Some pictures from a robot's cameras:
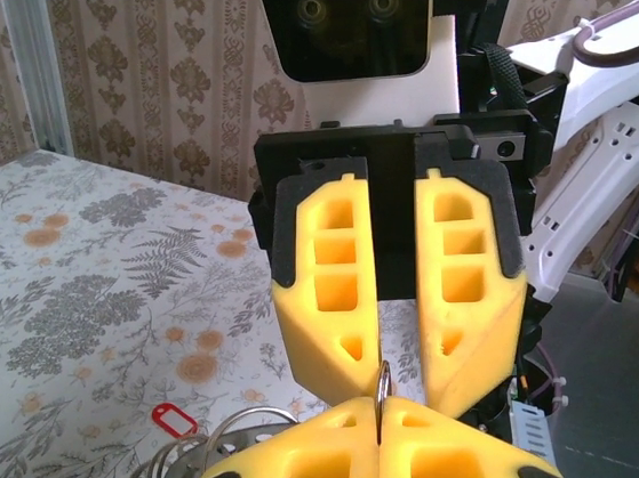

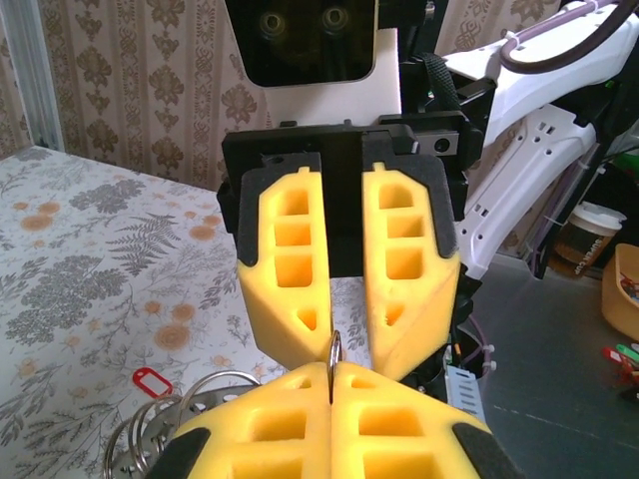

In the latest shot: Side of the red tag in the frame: left.
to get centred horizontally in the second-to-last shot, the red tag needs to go right.
